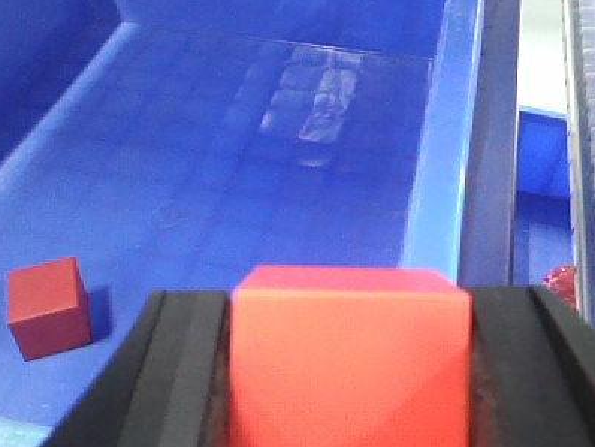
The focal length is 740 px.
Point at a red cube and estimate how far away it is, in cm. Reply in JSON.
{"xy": [50, 322], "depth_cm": 38.6}
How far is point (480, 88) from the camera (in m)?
0.572
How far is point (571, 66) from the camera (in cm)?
64.9
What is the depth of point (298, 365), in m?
0.098
